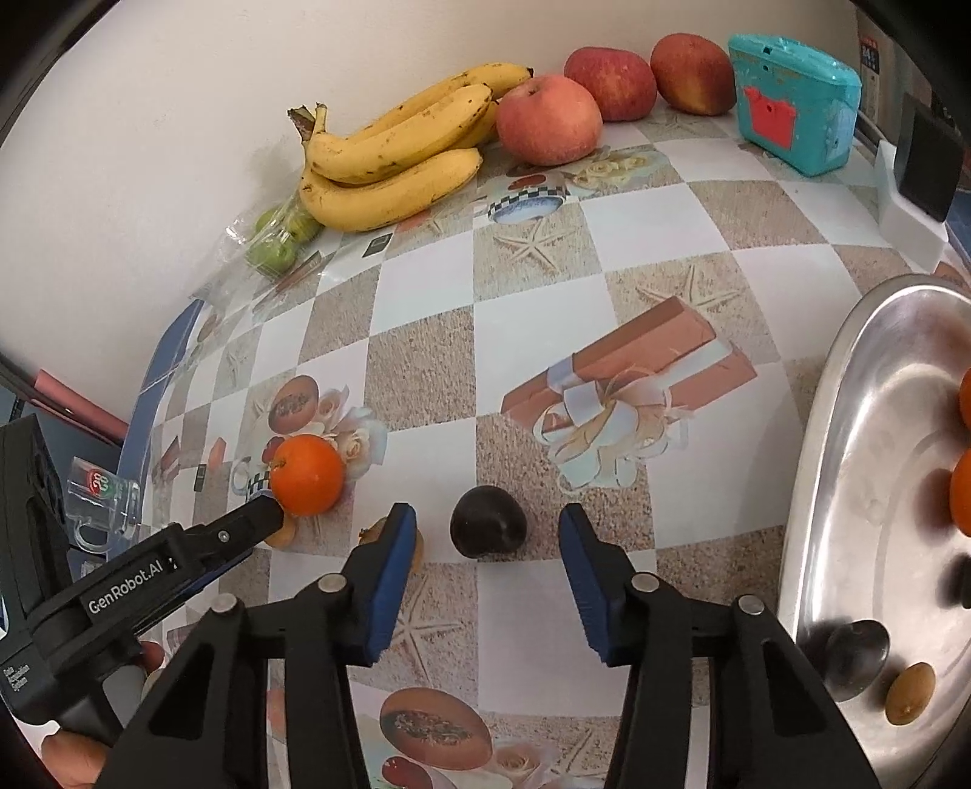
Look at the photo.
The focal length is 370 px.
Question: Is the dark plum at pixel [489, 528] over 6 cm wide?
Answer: No

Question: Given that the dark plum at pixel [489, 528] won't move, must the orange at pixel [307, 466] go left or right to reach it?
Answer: Right

